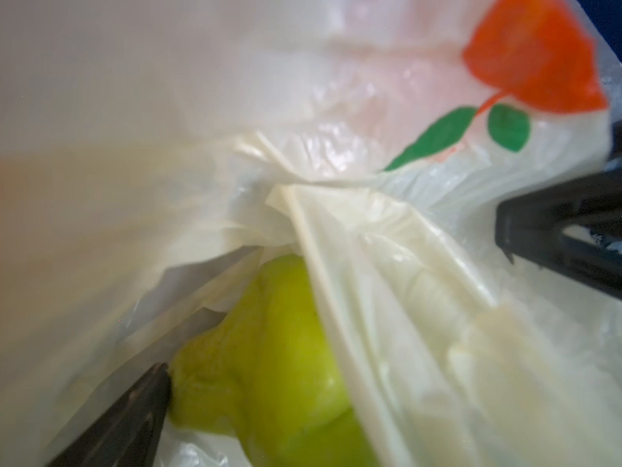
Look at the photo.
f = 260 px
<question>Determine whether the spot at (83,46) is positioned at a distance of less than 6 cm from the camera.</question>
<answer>no</answer>
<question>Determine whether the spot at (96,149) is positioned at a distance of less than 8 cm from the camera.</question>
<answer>no</answer>
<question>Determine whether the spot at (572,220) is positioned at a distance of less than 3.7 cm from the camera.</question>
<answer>no</answer>
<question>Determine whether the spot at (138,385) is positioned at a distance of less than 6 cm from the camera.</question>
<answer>no</answer>
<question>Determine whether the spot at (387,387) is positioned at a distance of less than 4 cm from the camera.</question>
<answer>no</answer>
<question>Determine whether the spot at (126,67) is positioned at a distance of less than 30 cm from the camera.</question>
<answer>yes</answer>
